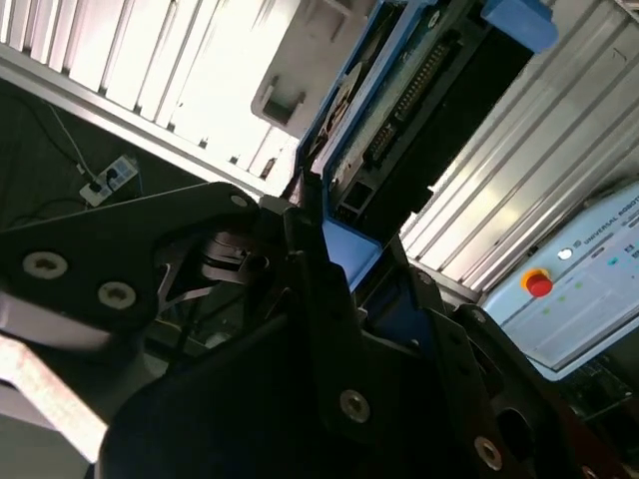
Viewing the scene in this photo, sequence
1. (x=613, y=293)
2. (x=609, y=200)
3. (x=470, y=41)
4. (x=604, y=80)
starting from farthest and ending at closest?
(x=613, y=293), (x=609, y=200), (x=604, y=80), (x=470, y=41)

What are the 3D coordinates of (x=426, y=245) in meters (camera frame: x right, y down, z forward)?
(0.149, 0.011, 0.542)

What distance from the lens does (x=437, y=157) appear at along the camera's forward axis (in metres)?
0.11

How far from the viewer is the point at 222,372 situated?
67 millimetres

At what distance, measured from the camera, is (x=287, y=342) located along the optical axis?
79 mm

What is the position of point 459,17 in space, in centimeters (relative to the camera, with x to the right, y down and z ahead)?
(3.6, -5.6, 10.0)

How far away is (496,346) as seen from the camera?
10.8 centimetres

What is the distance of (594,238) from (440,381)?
1.704 feet

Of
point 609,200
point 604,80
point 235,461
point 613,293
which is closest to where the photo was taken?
point 235,461

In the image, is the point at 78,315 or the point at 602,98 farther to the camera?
the point at 602,98

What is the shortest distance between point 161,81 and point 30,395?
1.427 ft

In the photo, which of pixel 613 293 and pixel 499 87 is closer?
pixel 499 87

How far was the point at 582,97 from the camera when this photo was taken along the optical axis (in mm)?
438

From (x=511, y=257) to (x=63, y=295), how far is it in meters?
0.58

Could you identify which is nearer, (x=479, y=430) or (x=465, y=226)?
(x=479, y=430)

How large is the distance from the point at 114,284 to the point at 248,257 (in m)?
0.04

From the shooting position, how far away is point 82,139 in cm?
130.4

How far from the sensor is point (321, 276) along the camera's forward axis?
9.1cm

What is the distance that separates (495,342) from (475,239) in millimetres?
458

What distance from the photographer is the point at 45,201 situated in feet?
4.67

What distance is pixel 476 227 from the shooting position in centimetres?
52.5

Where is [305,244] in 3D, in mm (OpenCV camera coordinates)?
(-3, 2, 102)

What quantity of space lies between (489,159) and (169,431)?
49.3 cm
